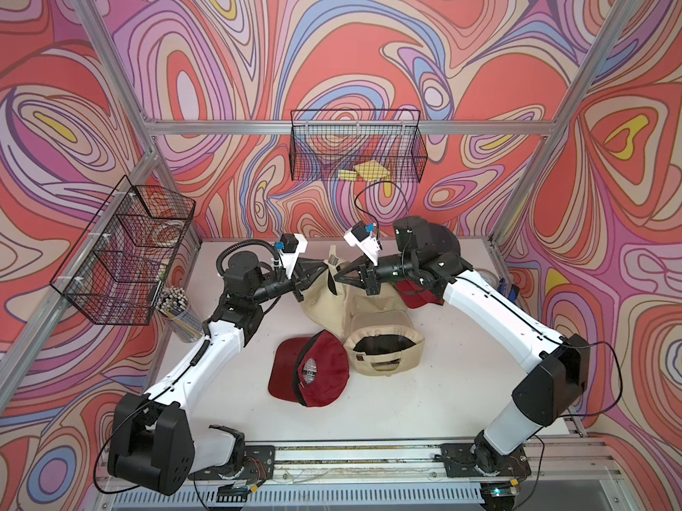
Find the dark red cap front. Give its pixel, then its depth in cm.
(313, 371), 89.0 cm
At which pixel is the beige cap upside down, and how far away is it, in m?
(378, 343), 0.892 m
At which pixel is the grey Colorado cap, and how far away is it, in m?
(429, 238), 0.603 m
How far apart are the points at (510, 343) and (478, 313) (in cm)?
6.3
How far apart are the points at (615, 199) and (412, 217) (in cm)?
52.3
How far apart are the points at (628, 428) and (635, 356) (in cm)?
17.2
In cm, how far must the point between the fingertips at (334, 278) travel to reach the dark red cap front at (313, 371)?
32.8
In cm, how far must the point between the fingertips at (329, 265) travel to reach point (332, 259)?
1.9
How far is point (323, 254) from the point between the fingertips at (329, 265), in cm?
3.4
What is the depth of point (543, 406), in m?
0.46
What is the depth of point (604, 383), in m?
0.77
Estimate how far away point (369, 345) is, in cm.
88.2
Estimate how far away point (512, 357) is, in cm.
49.1
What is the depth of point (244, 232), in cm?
124.3
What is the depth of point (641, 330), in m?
0.67
